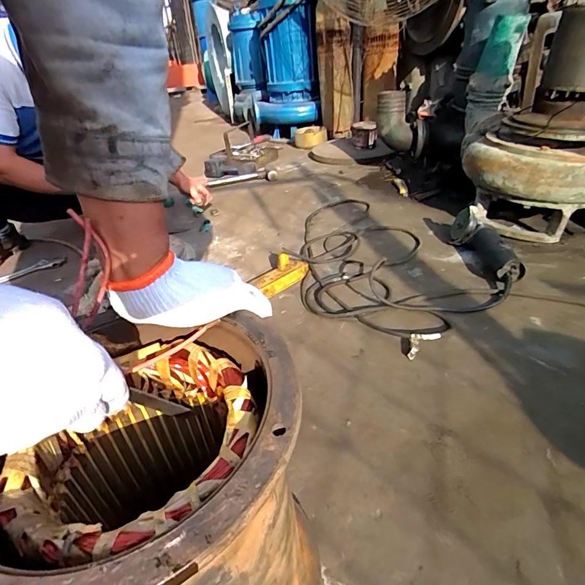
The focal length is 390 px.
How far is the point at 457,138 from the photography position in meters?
1.510

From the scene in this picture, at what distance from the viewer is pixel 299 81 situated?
2345mm

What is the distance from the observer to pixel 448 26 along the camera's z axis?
171.7cm

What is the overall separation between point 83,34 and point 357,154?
1919 mm

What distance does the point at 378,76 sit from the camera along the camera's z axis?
201.9 centimetres

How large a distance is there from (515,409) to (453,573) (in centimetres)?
29.0

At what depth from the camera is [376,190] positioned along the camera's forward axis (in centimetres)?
152.6

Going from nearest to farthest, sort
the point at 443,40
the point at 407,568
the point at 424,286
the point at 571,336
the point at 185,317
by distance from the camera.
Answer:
the point at 185,317, the point at 407,568, the point at 571,336, the point at 424,286, the point at 443,40

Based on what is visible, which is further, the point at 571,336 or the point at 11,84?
the point at 11,84

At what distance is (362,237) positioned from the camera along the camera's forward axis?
3.955 ft

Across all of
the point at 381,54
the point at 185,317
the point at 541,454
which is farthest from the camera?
the point at 381,54

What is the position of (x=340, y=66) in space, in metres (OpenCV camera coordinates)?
(0.259, -1.232, 2.102)

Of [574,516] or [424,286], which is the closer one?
[574,516]

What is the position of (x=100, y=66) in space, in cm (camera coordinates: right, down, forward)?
(-13.4, -15.7, 26.9)

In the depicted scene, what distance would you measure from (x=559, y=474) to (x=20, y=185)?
4.772 ft

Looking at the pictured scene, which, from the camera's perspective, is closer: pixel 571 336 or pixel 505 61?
pixel 571 336

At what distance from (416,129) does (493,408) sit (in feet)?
3.960

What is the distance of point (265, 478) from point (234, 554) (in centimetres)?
8.0

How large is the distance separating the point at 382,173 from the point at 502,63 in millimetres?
614

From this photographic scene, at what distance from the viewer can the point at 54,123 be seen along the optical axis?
0.971 feet

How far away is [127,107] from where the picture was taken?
0.290 m

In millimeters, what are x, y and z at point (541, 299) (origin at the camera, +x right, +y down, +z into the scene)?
(575, 16, 889)

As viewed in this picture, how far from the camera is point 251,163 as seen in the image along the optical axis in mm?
1947
